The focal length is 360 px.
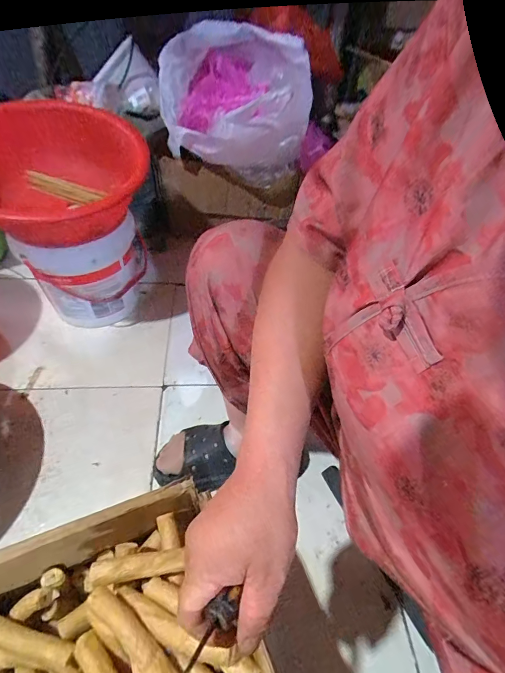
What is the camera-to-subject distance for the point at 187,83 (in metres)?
0.966

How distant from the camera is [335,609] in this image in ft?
1.790

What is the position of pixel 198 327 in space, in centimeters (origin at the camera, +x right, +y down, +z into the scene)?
(-6.2, -1.1, 40.7)

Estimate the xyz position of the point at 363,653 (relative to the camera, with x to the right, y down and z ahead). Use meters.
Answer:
(0.161, 0.459, 0.515)

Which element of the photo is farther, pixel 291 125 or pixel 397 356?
pixel 291 125

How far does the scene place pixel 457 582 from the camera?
0.546ft

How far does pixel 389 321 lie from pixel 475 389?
52 millimetres

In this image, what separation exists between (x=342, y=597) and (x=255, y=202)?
0.924m

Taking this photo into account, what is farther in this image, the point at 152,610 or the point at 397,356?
the point at 152,610

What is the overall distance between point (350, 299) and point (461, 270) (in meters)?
0.069

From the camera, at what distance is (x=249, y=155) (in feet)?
2.988

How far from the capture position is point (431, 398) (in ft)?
0.605

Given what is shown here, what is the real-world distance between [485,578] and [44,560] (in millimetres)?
440

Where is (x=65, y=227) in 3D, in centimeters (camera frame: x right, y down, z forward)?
(-31.9, -18.7, 60.8)

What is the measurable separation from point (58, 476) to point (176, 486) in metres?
0.339

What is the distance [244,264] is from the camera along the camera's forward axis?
0.348 meters

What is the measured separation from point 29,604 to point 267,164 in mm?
970

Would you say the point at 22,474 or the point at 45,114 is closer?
the point at 22,474

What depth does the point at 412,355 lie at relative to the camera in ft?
0.626

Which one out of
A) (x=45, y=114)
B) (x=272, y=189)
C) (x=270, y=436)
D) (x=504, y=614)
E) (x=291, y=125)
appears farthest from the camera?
(x=272, y=189)

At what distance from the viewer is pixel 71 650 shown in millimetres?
349

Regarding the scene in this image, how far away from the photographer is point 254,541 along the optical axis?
0.810 feet

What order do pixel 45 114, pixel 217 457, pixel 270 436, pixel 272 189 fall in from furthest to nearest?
pixel 272 189
pixel 45 114
pixel 217 457
pixel 270 436
